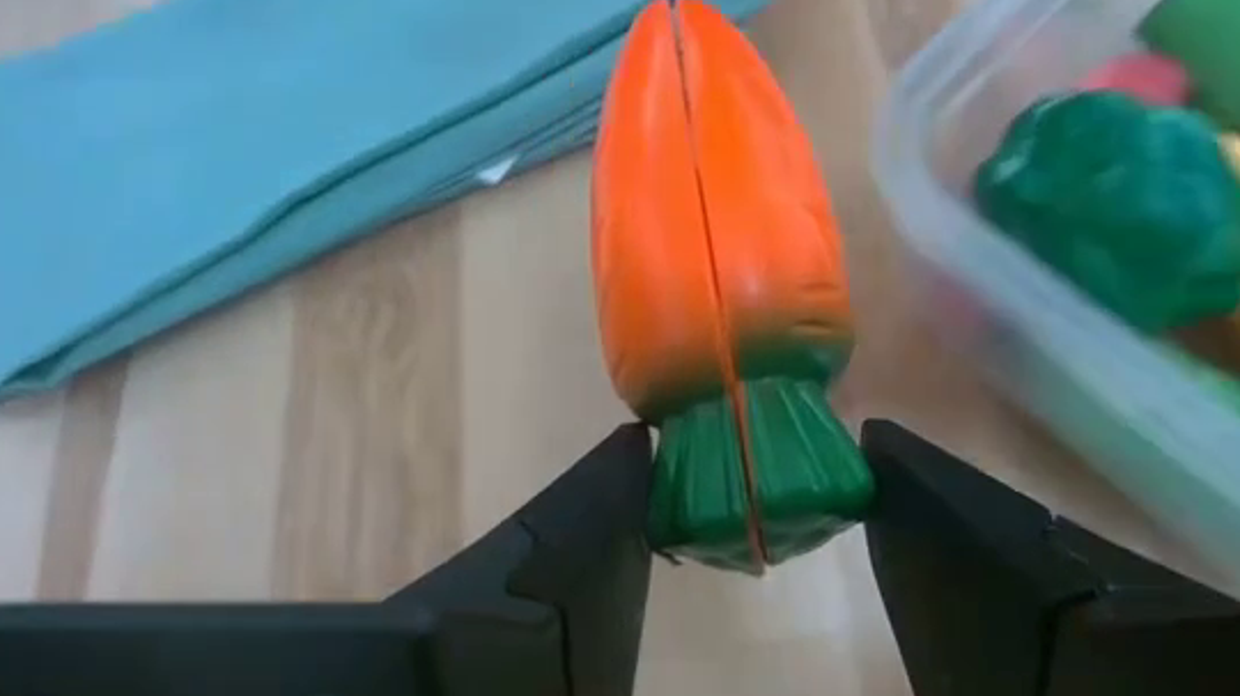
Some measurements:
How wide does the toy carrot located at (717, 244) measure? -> ~3.4 centimetres
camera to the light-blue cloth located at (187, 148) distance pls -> ~20.6 centimetres
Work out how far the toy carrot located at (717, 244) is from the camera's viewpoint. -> ~9.7 centimetres
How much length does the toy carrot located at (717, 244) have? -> ~8.1 centimetres
